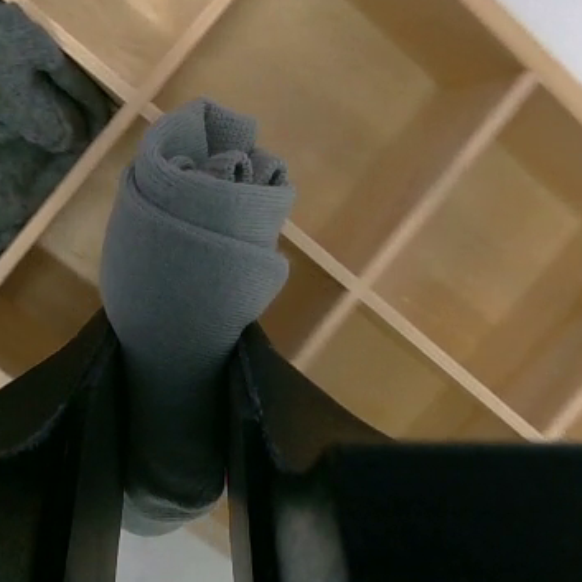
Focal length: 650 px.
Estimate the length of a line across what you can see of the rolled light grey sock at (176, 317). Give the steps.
Physical size: about 7.6 cm
Opposite edges: (126, 482), (238, 114)
Apparent size = sqrt((238 - 126)^2 + (482 - 114)^2) = 385 px
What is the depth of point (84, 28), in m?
0.20
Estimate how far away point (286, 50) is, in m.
0.21
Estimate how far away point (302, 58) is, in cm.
21.5
